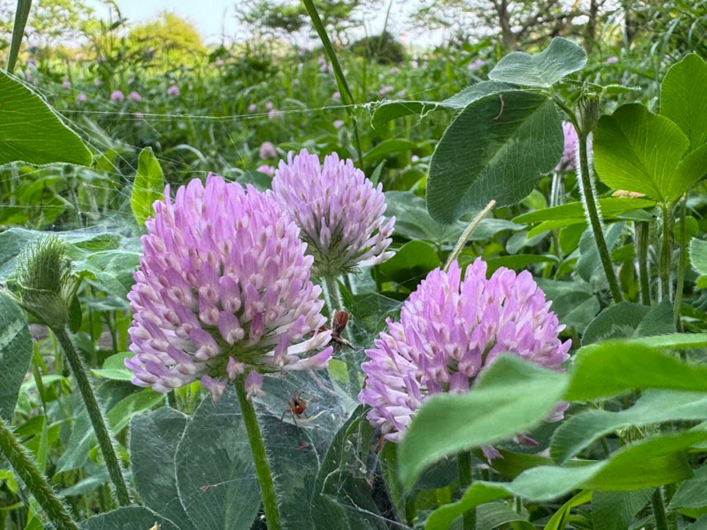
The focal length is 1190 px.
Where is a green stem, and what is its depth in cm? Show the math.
Pixel: (95, 417)
Endpoints: (61, 328), (128, 505)
Size in pixels = √((128 − 61)² + (505 − 328)²) = 189 px
Actual size ≈ 2.9 cm
Depth = focal length × actual size ÷ size in pixels = 1190 × 2.9 ÷ 189 = 18.3 cm
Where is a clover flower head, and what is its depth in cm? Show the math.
Pixel: (223, 291)
Endpoints: (216, 397), (229, 183)
Size in pixels = √((229 − 216)² + (397 − 183)²) = 214 px
Actual size ≈ 2.9 cm
Depth = focal length × actual size ÷ size in pixels = 1190 × 2.9 ÷ 214 = 16.1 cm
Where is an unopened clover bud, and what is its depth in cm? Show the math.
Pixel: (46, 281)
Endpoints: (42, 239), (52, 327)
Size in pixels = √((52 − 42)² + (327 − 239)²) = 89 px
Actual size ≈ 1.4 cm
Depth = focal length × actual size ÷ size in pixels = 1190 × 1.4 ÷ 89 = 18.7 cm
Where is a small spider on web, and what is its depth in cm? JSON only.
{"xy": [299, 409], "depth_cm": 17.4}
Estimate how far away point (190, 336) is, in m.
0.156
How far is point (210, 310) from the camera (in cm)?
15.6
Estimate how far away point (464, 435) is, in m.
0.107
